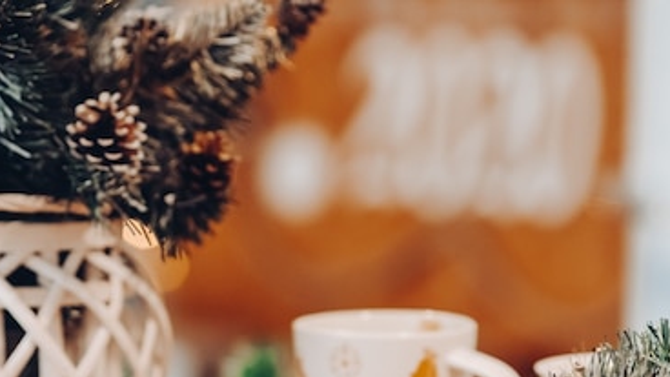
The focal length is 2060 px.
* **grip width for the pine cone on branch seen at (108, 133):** 3.5 centimetres.
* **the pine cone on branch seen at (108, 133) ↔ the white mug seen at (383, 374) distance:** 20.5 centimetres.
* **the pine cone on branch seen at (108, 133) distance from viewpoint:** 98.0 centimetres.
